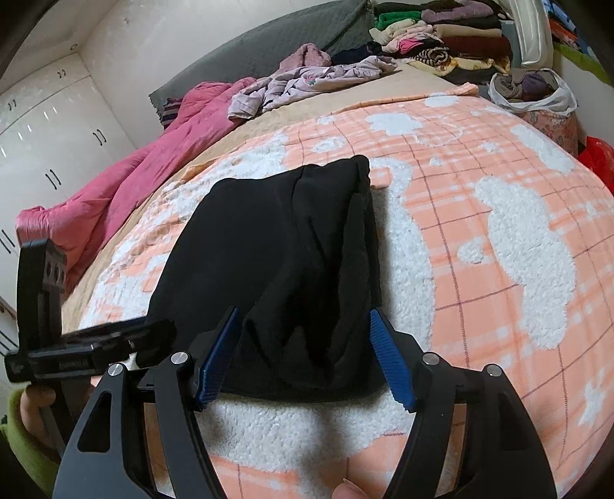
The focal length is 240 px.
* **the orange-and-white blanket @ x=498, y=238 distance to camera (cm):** 14
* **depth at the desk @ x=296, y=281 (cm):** Desk not visible
